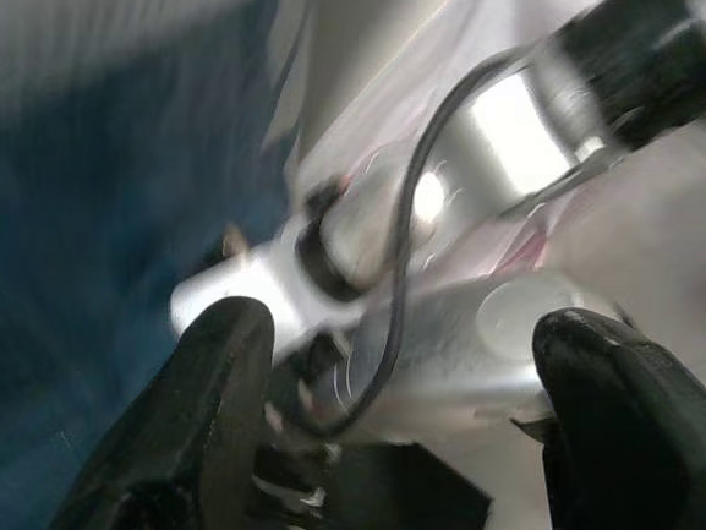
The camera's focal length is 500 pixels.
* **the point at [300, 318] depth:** 246 mm.
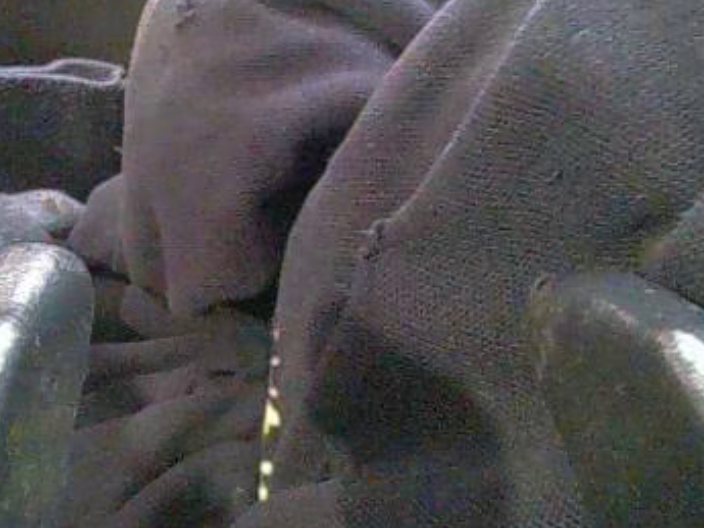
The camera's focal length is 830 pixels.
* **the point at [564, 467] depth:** 100 mm.
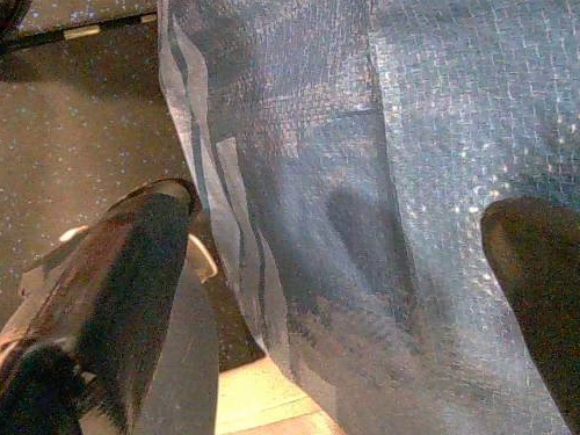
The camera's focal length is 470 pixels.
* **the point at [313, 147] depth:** 181 mm.
